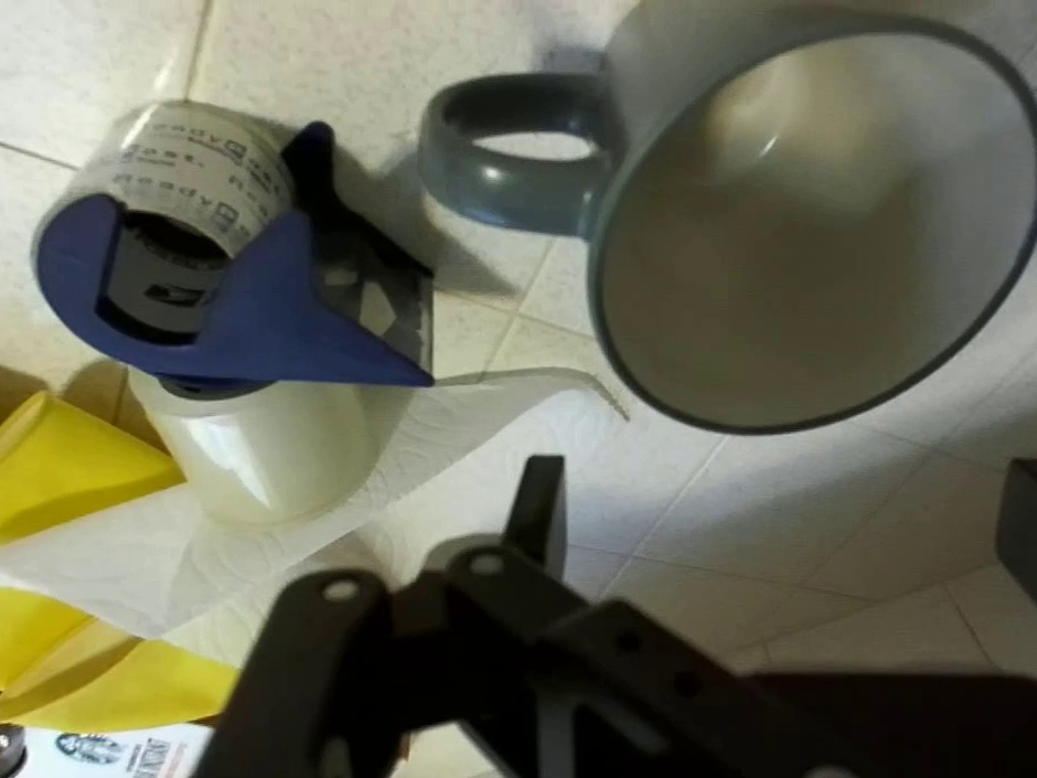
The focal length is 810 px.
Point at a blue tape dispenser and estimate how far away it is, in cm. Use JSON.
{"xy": [269, 302], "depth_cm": 19.6}
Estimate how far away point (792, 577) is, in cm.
43.2
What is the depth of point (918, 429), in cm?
37.1
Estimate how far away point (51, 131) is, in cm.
21.3
